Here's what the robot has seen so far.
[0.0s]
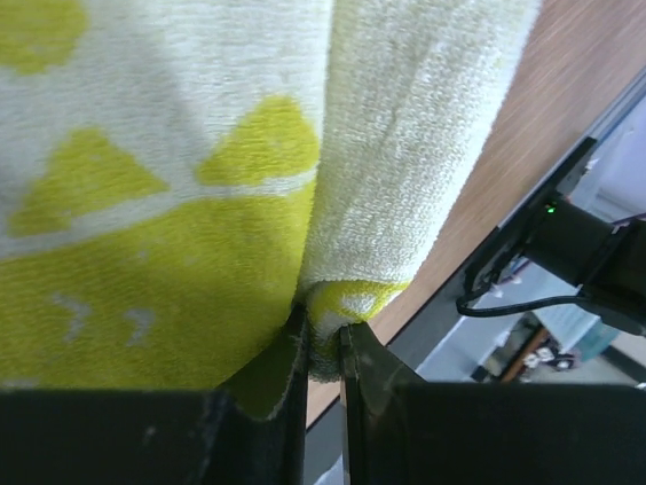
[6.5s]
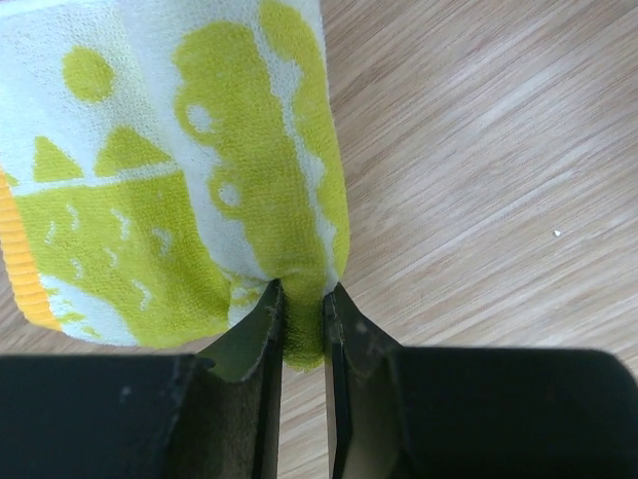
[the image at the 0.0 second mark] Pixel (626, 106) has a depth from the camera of 46.7 cm.
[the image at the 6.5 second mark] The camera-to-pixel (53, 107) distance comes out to 13.1 cm.
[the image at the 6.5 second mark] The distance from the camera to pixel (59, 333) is 18.9 cm.
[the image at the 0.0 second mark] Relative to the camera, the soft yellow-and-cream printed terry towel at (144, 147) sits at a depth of 8.1 cm.
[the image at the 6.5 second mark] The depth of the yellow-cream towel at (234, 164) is 10.8 cm.
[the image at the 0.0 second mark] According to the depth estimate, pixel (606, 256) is 35.7 cm from the camera.
